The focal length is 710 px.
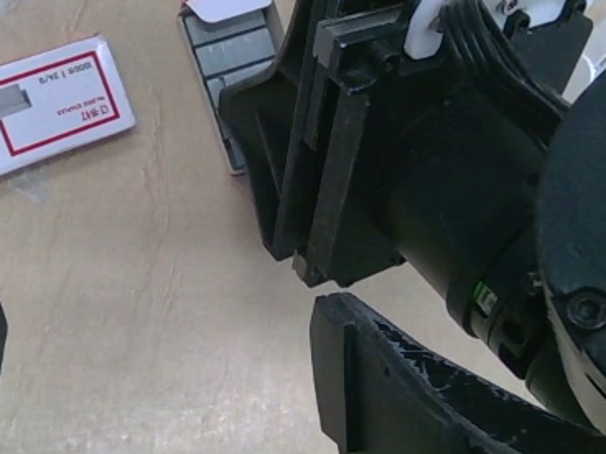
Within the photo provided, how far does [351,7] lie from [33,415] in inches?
7.54

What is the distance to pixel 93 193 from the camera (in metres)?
0.268

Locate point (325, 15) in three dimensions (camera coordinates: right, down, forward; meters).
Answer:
(0.005, -0.051, 0.172)

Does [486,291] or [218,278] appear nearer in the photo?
[486,291]

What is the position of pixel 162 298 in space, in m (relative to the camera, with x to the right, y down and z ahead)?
(-0.058, 0.029, 0.283)

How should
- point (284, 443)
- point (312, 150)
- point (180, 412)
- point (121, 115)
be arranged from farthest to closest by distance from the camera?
point (284, 443) → point (180, 412) → point (121, 115) → point (312, 150)

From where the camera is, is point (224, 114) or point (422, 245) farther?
point (224, 114)

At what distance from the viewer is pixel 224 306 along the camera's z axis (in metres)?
0.296

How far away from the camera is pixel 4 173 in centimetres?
25.1

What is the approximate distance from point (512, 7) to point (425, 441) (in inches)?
4.72

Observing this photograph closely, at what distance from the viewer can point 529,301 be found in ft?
0.528

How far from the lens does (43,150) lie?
243 mm

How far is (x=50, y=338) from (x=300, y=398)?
0.113m

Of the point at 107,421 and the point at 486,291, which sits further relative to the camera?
the point at 107,421

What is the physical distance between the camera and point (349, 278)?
216mm

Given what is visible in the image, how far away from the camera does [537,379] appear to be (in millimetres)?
165

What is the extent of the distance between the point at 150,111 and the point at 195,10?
43 mm

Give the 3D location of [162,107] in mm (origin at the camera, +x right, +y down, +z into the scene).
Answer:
(-58, -48, 280)

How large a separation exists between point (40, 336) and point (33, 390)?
0.021 metres

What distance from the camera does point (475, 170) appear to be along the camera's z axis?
17.1 cm

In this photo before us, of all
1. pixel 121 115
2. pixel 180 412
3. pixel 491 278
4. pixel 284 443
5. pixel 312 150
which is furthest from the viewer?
pixel 284 443

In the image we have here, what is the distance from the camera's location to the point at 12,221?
25.3cm

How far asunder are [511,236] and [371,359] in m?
0.063
